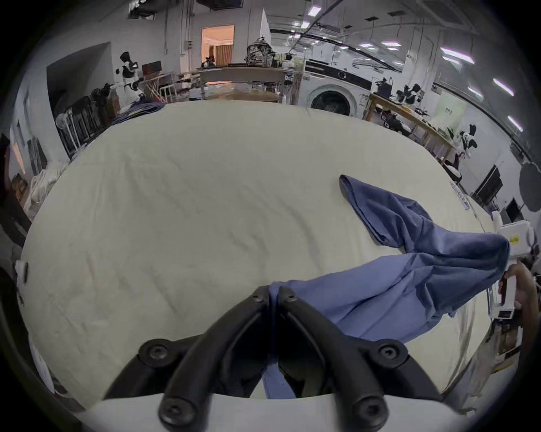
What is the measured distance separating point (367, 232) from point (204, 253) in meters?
0.258

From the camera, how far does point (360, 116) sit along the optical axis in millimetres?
1103

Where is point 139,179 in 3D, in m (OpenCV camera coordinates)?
(-0.271, -0.078, 0.255)

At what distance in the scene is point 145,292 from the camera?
0.146m

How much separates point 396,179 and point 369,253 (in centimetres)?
30.8

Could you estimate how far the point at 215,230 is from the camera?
214 millimetres

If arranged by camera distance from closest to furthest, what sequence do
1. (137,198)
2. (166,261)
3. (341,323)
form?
(341,323) → (166,261) → (137,198)

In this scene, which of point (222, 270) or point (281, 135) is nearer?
point (222, 270)

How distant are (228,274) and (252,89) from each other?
1.928m

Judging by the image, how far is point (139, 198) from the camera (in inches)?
8.92

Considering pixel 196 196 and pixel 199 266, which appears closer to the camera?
pixel 199 266

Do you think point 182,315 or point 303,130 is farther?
point 303,130

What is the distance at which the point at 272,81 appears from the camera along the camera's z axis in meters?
1.062

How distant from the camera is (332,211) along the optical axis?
0.857 ft

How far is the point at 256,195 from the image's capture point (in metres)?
0.262

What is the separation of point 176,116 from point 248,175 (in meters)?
0.491

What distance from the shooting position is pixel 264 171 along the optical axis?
302 mm

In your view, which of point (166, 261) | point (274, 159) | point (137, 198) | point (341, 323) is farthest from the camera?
point (274, 159)

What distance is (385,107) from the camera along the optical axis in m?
0.986

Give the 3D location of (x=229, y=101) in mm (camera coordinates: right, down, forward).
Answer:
(-205, -569, 644)

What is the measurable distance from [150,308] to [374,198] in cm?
40.3

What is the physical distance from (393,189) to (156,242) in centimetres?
51.0

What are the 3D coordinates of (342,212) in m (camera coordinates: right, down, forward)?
(0.125, -0.007, 0.263)
